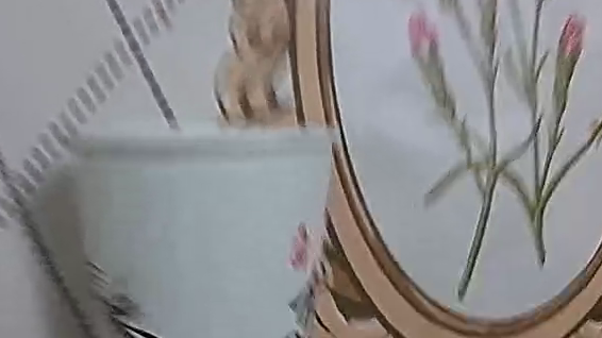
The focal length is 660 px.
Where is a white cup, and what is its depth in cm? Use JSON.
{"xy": [202, 224], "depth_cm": 14.8}
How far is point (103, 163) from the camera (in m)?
0.151
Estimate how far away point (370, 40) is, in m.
0.221
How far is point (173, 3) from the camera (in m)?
0.214
